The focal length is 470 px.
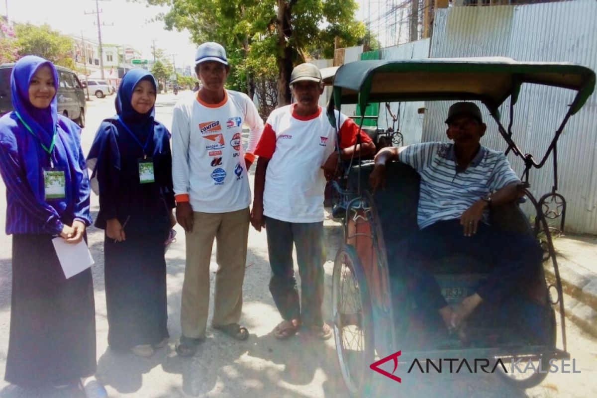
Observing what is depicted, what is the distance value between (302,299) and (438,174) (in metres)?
1.26

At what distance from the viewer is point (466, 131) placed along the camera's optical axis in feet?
9.78

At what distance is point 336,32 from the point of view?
1163 cm

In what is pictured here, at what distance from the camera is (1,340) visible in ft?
10.5

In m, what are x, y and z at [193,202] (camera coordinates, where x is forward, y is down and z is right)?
(2.94, 0.02, -0.66)

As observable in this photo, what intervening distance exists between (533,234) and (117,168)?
95.3 inches

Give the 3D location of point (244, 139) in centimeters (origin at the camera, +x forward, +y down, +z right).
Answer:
(1425, -181, -166)

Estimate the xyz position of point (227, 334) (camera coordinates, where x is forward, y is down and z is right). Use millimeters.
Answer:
(3344, 964, -510)

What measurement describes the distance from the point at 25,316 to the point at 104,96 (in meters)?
38.9

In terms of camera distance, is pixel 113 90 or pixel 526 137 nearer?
pixel 526 137

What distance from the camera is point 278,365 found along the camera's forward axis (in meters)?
3.01

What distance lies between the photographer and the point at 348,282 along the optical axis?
2869mm

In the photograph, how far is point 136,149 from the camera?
2771mm

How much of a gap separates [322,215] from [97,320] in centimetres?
192

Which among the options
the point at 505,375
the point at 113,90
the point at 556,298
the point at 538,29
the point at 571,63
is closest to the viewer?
the point at 571,63

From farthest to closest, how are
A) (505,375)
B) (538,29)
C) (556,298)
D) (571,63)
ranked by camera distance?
(538,29) → (556,298) → (505,375) → (571,63)

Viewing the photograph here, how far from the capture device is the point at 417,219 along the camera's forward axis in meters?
3.20

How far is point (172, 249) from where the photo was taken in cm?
511

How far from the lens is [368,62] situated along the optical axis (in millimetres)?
2461

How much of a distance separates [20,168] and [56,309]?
77cm

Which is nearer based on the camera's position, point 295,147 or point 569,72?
point 569,72

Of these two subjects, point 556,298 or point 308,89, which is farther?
point 556,298

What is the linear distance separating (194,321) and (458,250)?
1756 millimetres
